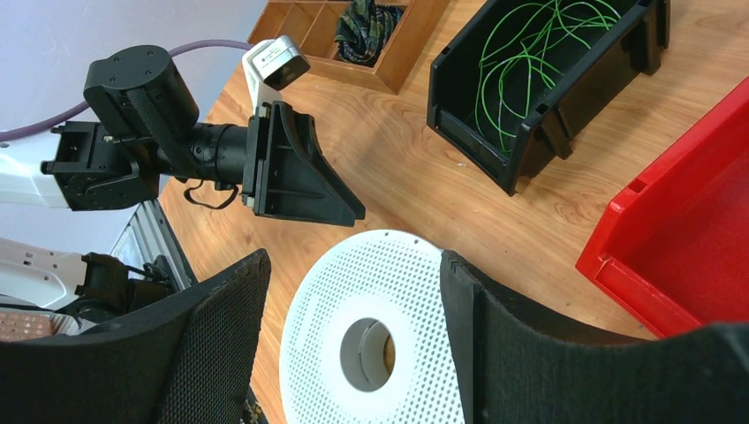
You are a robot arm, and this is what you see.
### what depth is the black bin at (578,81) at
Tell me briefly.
The depth of the black bin is 25.6 cm.

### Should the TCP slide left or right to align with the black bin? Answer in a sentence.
Relative to my fingers, the black bin is on my right.

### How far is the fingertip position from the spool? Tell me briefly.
The spool sits 19.1 cm from the gripper's fingertips.

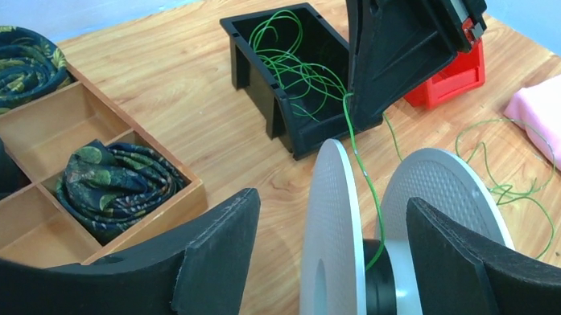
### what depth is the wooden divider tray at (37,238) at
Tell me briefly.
The depth of the wooden divider tray is 28.9 cm.

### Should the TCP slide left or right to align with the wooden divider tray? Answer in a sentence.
Relative to my fingers, the wooden divider tray is on my left.

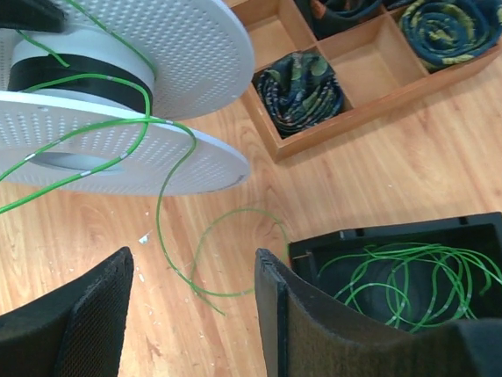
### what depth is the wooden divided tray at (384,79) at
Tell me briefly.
The depth of the wooden divided tray is 43.5 cm.

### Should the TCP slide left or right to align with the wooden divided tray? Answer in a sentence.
Relative to my fingers, the wooden divided tray is on my right.

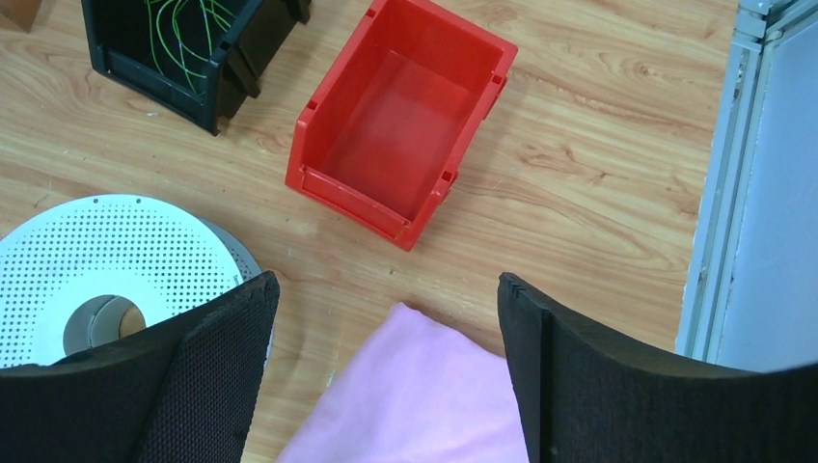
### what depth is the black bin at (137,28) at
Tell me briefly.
The depth of the black bin is 35.6 cm.

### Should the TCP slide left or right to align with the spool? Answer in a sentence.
Relative to my fingers, the spool is on my left.

